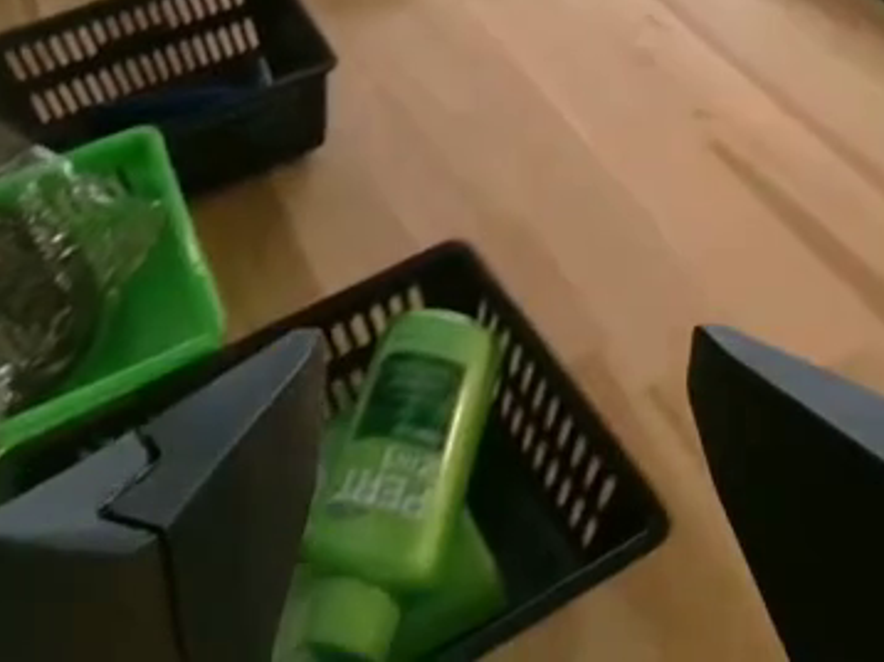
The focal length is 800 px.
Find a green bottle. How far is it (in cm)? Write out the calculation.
Position in the image: (383, 517)
Edge pixels: (332, 467), (459, 509)
Apparent size = √((459 − 332)² + (509 − 467)²) = 134 px
True size ≈ 3.6 cm
Depth = focal length × true size / apparent size = 800 × 3.6 / 134 = 21.5 cm
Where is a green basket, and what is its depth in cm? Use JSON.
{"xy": [164, 327], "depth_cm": 30.5}
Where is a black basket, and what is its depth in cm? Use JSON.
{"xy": [196, 58], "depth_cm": 41.2}
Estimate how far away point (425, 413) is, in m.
0.223
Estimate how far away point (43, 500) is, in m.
0.060
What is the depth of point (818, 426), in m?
0.076
